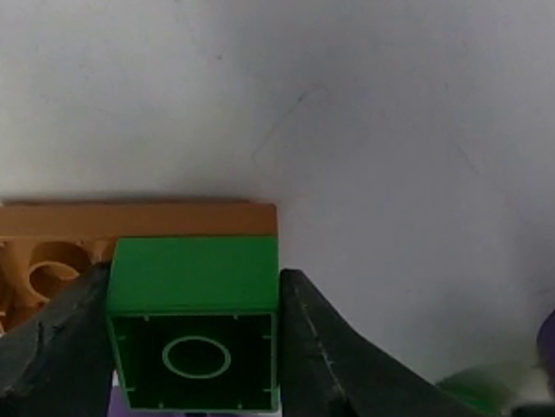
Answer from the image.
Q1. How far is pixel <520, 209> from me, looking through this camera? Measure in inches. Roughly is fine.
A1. 6

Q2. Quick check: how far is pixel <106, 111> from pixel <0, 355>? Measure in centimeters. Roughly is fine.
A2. 6

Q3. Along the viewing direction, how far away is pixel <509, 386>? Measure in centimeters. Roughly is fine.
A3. 20

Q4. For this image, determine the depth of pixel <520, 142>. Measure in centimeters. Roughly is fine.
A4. 14

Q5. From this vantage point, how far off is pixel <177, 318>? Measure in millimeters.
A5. 139

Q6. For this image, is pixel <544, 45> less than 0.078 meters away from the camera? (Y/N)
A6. N.

